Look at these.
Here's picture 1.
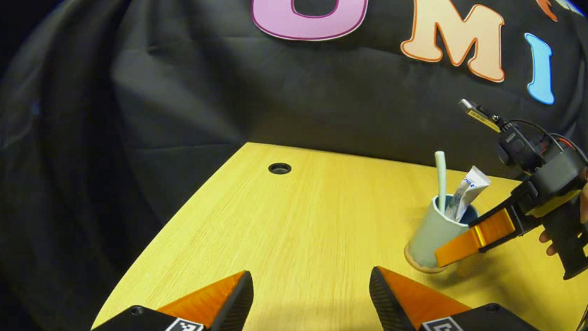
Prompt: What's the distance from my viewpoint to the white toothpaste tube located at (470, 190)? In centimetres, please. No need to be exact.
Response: 23

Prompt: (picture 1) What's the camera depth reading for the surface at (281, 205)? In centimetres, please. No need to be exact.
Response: 41

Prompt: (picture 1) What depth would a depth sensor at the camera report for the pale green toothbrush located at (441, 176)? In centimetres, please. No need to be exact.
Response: 28

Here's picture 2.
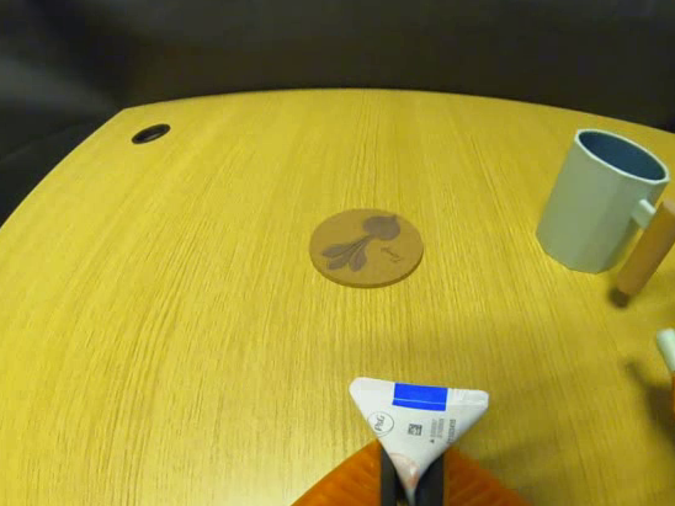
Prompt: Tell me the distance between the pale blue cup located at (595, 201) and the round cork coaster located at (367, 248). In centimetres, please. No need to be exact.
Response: 17

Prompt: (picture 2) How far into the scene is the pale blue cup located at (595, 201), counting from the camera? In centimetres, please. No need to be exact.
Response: 23

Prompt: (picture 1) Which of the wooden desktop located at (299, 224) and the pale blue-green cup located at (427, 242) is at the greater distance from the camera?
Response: wooden desktop

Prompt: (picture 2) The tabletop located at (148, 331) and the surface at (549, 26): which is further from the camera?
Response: surface at (549, 26)

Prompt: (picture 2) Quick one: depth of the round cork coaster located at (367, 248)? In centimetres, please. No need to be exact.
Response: 30

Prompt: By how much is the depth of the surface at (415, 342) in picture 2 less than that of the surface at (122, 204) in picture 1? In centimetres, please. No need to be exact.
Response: 34

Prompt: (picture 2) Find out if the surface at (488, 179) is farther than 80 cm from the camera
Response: Nope.

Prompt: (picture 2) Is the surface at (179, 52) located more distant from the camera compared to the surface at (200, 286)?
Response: Yep.

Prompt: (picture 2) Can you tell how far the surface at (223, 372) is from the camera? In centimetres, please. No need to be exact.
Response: 23

